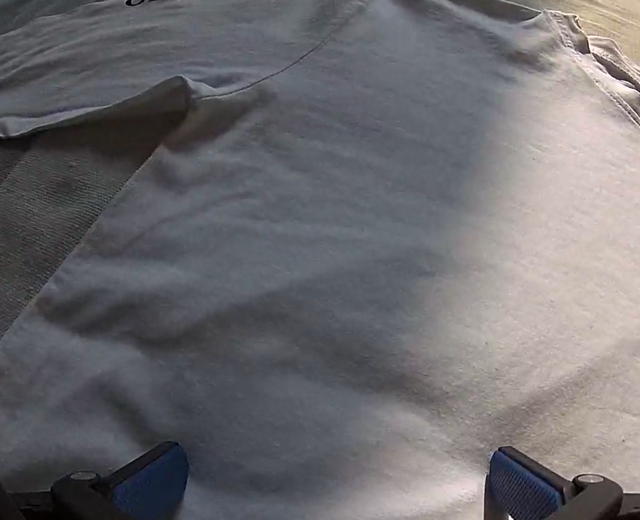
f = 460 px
Q: Please report the distance between the lens and the surface at (64, 358). Answer in centimetres.
A: ~15.5 centimeters
Q: Which of the surface at (282, 226) and the surface at (629, 120) is at the greater distance from the camera?
A: the surface at (629, 120)
Q: How far is the white cotton T-shirt seen at (388, 223) to the surface at (173, 284), in centimetres?
A: ~8.4 centimeters
Q: Depth of the white cotton T-shirt seen at (388, 223) from the viewer, in centimetres?
A: ~18.1 centimeters
Q: Depth of the surface at (173, 284) from the viewer, in centimetres?
A: ~16.8 centimeters
Q: Depth estimate for the surface at (418, 425), please. Answer in centimetres.
A: ~14.1 centimeters
Q: What's the distance to the surface at (282, 365) from the camera position, in centimetres?
A: ~15.3 centimeters
